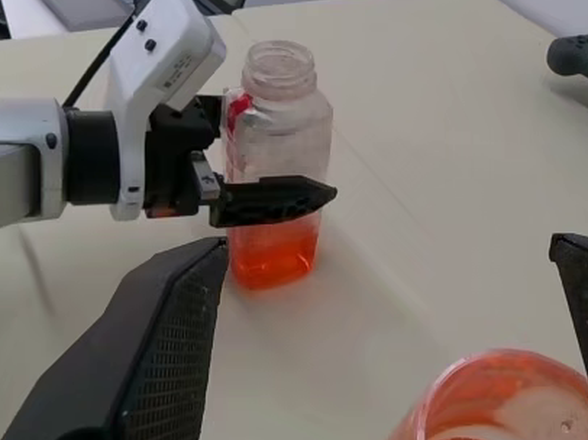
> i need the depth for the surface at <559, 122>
Around 21.6 in
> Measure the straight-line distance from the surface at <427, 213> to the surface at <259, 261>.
Around 5.9 in
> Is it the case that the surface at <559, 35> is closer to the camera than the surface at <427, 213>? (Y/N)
N
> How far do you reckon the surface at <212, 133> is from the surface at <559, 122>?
Around 15.8 in
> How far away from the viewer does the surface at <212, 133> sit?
Around 11.7 in
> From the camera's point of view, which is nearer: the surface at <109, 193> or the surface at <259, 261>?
The surface at <109, 193>
